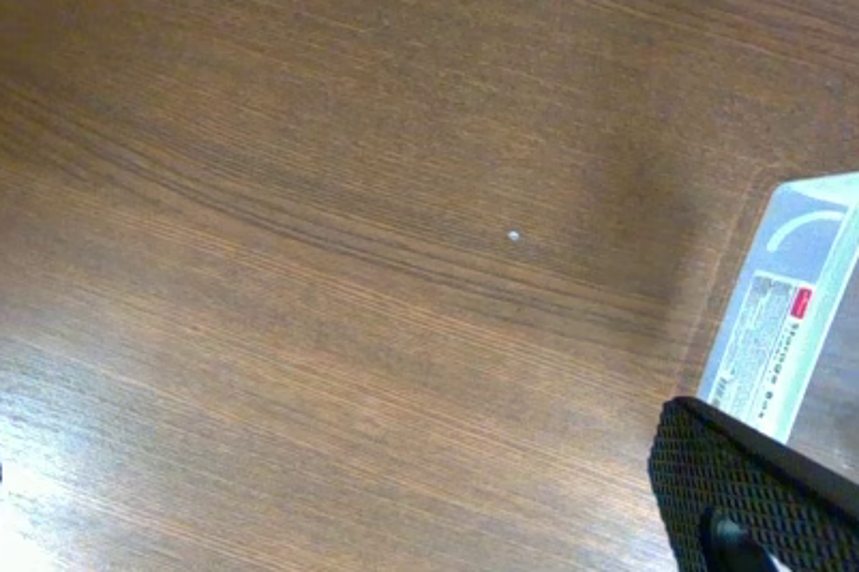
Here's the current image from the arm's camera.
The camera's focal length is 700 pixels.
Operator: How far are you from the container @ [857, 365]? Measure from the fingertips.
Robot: Around 360 mm
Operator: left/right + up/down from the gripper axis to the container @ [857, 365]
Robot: Right: 260 mm, then down: 153 mm
